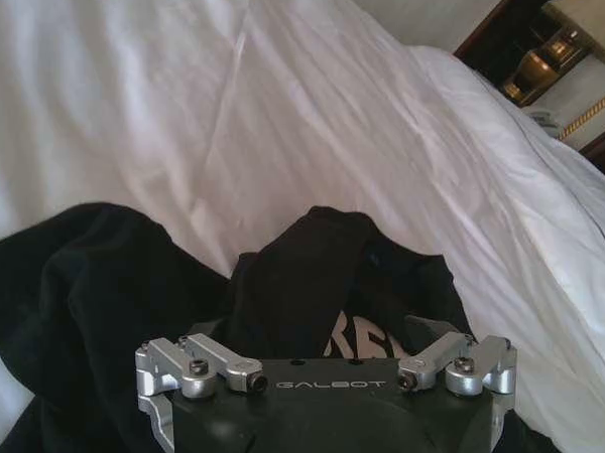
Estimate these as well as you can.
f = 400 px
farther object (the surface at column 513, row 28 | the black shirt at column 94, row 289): surface at column 513, row 28
